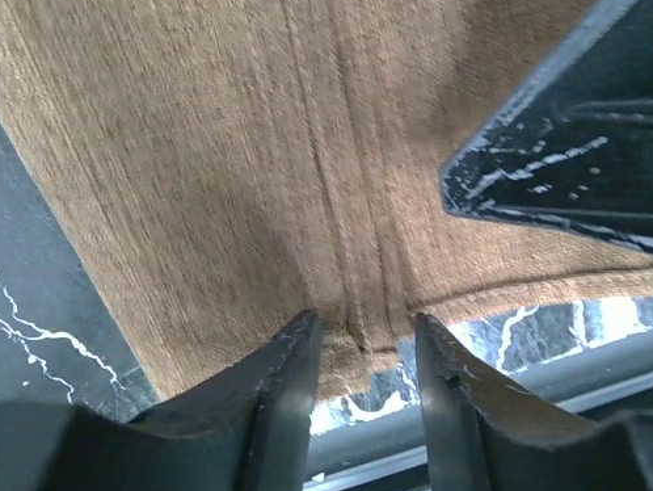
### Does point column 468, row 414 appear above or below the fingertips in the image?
below

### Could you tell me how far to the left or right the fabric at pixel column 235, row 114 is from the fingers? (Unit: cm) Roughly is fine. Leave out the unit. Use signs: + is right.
-3

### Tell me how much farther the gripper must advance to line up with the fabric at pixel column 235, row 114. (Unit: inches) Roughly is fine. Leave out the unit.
1

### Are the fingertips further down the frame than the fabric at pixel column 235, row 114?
yes

